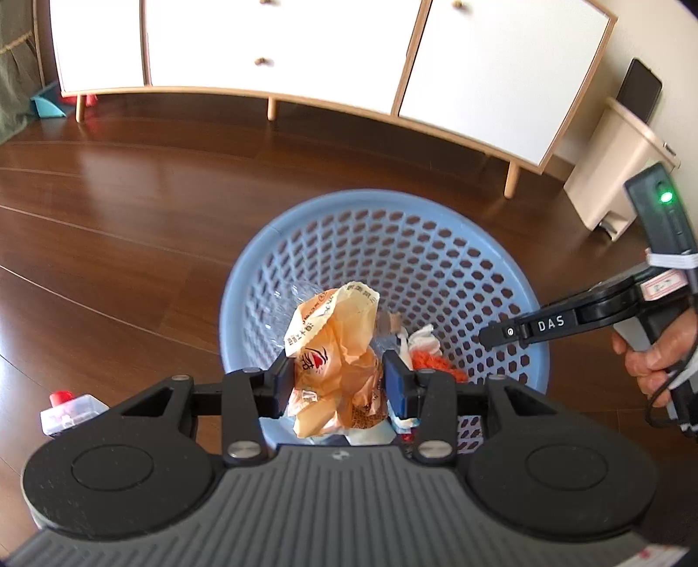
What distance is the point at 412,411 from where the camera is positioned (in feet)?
0.329

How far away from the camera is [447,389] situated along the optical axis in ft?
0.293

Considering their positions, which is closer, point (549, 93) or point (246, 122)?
point (549, 93)

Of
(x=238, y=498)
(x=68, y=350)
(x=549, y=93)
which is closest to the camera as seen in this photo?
(x=238, y=498)

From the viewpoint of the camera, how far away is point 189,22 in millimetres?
461

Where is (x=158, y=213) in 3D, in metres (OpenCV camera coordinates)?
(-0.365, -0.139, 0.563)

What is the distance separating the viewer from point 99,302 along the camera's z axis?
43.3 centimetres

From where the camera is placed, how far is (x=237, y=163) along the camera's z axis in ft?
2.252

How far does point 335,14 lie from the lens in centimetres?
44.8

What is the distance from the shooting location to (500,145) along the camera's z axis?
61.1 cm

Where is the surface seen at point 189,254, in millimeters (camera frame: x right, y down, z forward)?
(-263, -50, 519)

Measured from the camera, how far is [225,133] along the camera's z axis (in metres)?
0.762

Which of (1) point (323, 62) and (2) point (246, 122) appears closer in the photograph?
(1) point (323, 62)

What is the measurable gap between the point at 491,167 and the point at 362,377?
948 mm

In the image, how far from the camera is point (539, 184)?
895mm

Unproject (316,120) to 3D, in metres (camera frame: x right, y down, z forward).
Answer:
(-0.073, -0.462, 0.844)

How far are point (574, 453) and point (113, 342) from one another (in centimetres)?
53.2

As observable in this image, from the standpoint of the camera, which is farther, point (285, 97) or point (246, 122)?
point (246, 122)

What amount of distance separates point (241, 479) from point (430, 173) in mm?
830

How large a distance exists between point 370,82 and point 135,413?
65.8 centimetres

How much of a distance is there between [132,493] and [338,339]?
0.323 feet

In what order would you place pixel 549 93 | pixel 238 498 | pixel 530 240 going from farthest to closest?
1. pixel 530 240
2. pixel 549 93
3. pixel 238 498

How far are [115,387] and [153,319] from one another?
12.3 cm
